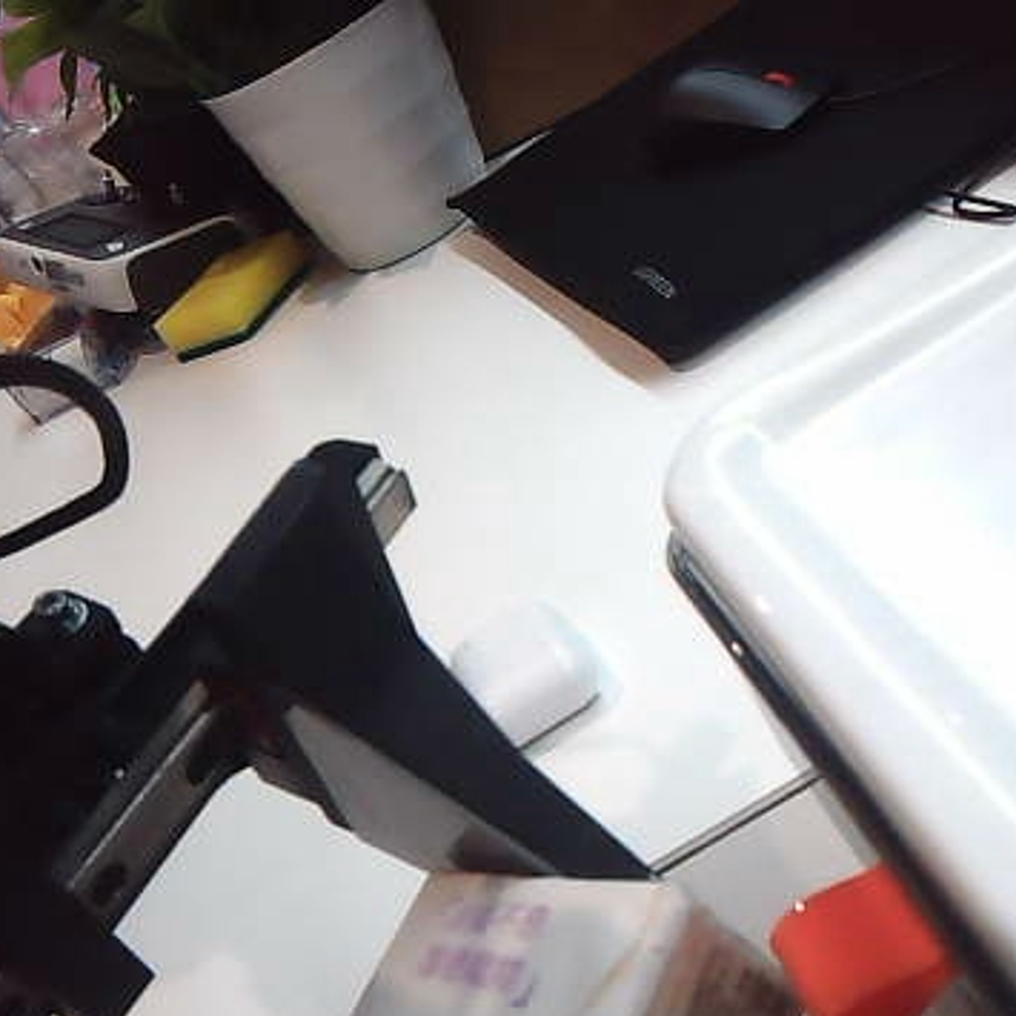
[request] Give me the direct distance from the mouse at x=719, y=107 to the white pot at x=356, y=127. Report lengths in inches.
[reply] 10.8 in
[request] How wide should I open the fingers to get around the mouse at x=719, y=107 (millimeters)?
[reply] 41 mm
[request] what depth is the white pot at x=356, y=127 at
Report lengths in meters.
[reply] 0.810 m
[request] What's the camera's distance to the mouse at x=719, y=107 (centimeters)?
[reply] 64.8 cm
